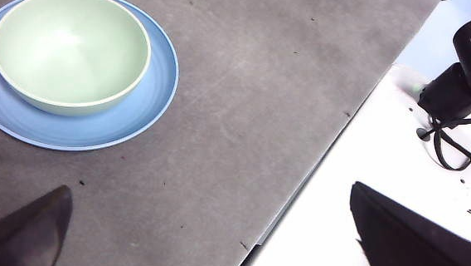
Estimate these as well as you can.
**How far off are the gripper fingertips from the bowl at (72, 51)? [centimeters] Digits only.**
33.6

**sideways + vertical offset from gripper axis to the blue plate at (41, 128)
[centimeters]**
16.0 to the left, then 7.4 down

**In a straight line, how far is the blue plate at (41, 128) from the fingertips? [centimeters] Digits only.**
28.0

